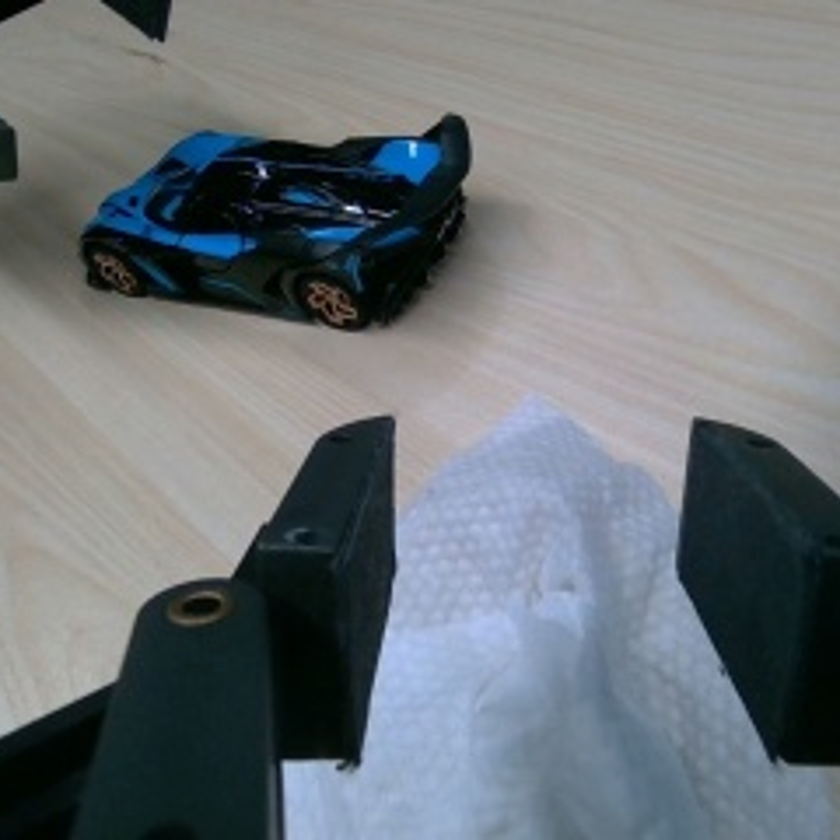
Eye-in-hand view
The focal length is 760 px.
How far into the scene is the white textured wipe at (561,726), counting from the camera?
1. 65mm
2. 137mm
2
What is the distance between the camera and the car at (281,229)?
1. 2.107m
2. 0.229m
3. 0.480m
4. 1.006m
2
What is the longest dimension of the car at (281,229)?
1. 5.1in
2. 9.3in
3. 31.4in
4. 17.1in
1
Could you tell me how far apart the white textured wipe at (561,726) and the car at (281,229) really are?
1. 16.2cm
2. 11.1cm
1
